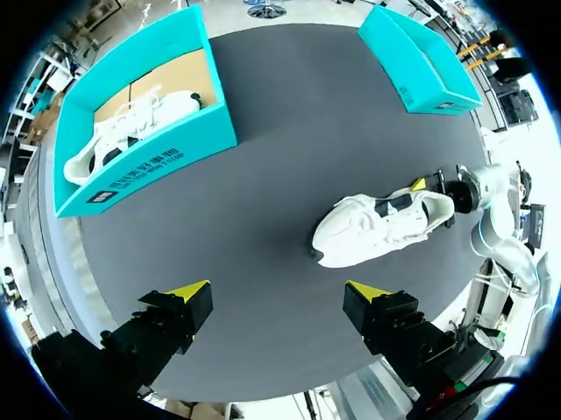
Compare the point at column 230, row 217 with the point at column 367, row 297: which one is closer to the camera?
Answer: the point at column 367, row 297
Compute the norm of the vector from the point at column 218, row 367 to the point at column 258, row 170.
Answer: 46.8 cm
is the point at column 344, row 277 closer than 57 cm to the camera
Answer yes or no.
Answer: yes
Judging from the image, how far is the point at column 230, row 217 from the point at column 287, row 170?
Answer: 12.6 cm
